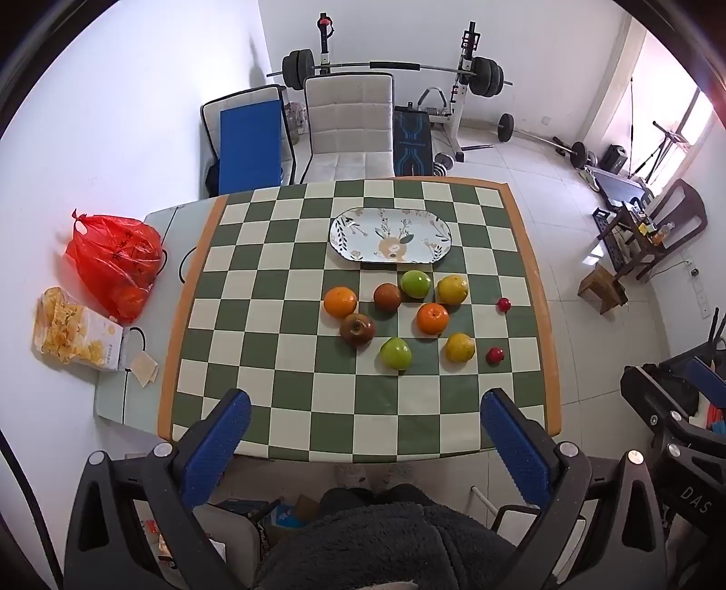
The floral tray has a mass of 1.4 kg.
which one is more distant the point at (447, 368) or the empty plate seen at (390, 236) the empty plate seen at (390, 236)
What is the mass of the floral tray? The floral tray has a mass of 1.4 kg.
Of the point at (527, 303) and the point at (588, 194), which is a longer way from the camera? the point at (588, 194)
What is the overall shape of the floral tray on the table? The tray is oblong with rounded corners.
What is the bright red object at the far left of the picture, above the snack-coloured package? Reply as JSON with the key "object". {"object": "plastic bag"}
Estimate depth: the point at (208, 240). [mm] 653mm
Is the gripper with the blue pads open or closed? The gripper is open.
